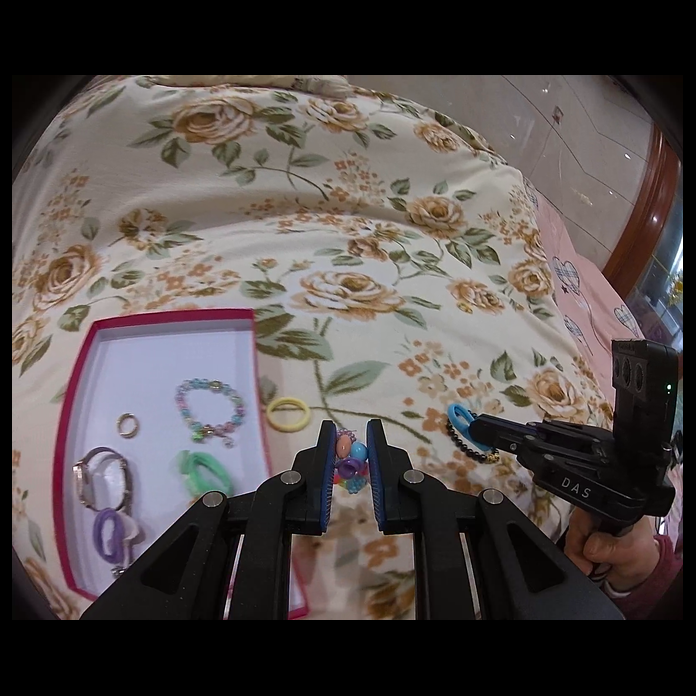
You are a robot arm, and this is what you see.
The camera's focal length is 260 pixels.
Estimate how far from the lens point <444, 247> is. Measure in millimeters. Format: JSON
{"value_mm": 579}
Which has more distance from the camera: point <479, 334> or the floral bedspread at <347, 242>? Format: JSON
{"value": "floral bedspread at <347, 242>"}
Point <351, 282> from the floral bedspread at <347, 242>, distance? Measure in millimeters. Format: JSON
{"value_mm": 130}
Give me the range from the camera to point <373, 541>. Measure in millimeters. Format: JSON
{"value_mm": 165}
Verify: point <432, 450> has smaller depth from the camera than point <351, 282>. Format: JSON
{"value": true}
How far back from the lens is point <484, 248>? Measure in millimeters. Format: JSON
{"value_mm": 593}
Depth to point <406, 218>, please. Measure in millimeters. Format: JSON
{"value_mm": 551}
